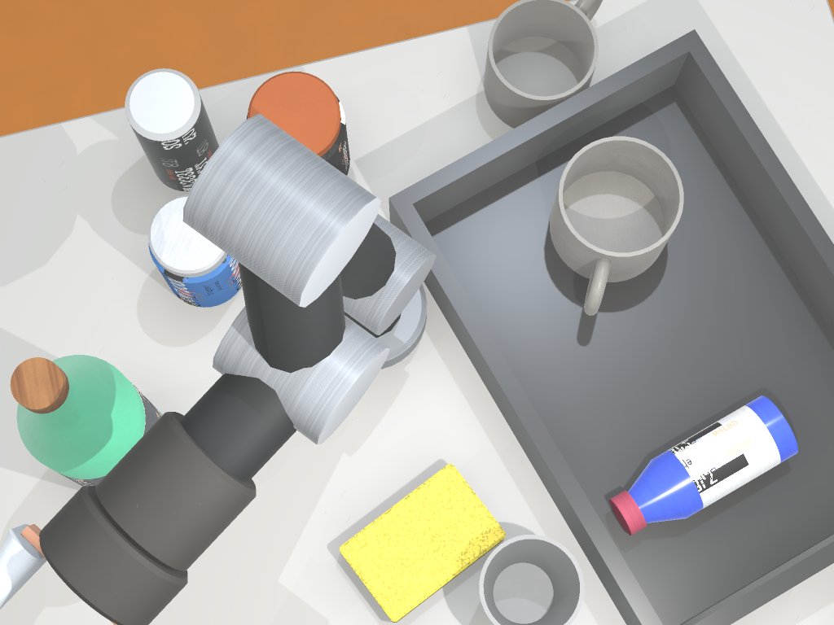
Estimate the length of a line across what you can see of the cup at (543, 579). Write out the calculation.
Physical span ~ 7.0 cm
Endpoints: (480, 579), (583, 579)
Span in pixels = 583 - 480 = 103 px
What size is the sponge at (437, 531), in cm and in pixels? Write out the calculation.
Physical span ~ 10.2 cm
Endpoints: (366, 586), (479, 499)
Span in pixels = sqrt((479 - 366)**2 + (586 - 499)**2) = 143 px
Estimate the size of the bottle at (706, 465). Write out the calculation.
Physical span ~ 13.9 cm
Endpoints: (618, 518), (785, 420)
Span in pixels = sqrt((785 - 618)**2 + (518 - 420)**2) = 194 px
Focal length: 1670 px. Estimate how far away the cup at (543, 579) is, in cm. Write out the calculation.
Distance = focal length * physical span / span in pixels = 1670 * 7.0 / 103 = 113.5 cm
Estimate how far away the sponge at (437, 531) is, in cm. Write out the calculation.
Distance = focal length * physical span / span in pixels = 1670 * 10.2 / 143 = 119.1 cm
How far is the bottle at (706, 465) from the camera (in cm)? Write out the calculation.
Distance = focal length * physical span / span in pixels = 1670 * 13.9 / 194 = 119.7 cm
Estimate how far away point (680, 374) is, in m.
1.252
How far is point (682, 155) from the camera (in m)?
1.288
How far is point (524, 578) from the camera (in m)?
1.220
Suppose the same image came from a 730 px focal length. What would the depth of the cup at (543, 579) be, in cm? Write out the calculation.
Distance = focal length * physical span / span in pixels = 730 * 7.0 / 103 = 49.6 cm
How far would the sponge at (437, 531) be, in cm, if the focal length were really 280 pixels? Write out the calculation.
Distance = focal length * physical span / span in pixels = 280 * 10.2 / 143 = 20.0 cm
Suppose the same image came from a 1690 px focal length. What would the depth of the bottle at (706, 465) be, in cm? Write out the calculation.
Distance = focal length * physical span / span in pixels = 1690 * 13.9 / 194 = 121.1 cm
